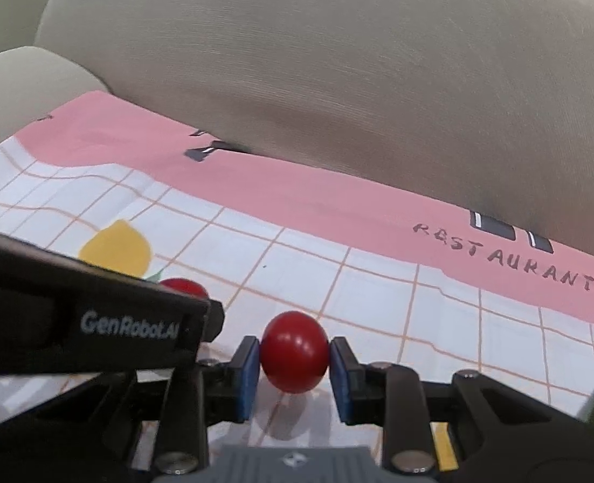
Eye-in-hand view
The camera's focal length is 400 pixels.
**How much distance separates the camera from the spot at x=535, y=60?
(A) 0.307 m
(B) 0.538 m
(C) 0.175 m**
A

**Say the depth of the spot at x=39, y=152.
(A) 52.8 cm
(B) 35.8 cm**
B

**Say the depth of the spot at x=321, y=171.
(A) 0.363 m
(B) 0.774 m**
A

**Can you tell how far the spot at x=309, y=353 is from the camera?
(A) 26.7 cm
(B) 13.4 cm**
B

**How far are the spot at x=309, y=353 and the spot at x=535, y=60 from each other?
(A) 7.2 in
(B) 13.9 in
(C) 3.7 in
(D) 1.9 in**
B

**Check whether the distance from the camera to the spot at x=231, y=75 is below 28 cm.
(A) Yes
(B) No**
B

